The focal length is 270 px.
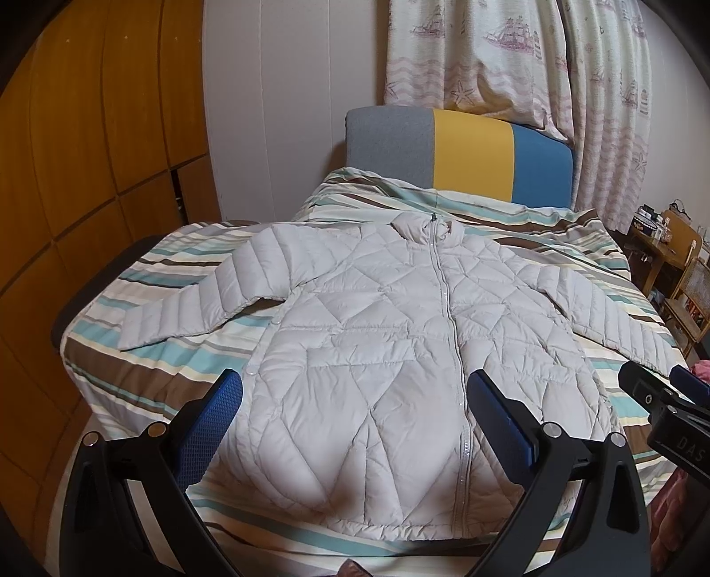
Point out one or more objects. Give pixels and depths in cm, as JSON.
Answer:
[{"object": "pale grey quilted puffer jacket", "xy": [391, 355], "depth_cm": 32.2}, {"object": "striped bed", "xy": [147, 355], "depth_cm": 34.0}]

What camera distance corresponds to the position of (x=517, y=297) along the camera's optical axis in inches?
16.79

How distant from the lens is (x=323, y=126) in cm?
127.2

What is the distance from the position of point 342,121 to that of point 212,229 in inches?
38.41

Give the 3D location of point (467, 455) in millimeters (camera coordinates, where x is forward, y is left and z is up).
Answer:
(224, -110, -158)

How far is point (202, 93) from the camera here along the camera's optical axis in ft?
3.71

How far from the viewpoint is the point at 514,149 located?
0.95 meters

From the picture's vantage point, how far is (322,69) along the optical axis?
1059mm

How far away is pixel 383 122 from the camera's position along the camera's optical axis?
3.270 feet

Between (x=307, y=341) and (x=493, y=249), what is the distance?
0.46m

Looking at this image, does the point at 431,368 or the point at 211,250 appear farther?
the point at 211,250

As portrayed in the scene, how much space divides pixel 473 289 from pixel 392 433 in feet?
0.96

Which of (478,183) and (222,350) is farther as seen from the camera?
(478,183)

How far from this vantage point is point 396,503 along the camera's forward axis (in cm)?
19.8

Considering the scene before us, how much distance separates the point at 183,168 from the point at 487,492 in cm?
173.0

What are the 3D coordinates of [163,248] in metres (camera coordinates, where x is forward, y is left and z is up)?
(0.619, 0.539, 0.134)

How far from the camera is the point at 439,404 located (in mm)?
266

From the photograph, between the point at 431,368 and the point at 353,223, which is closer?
the point at 431,368
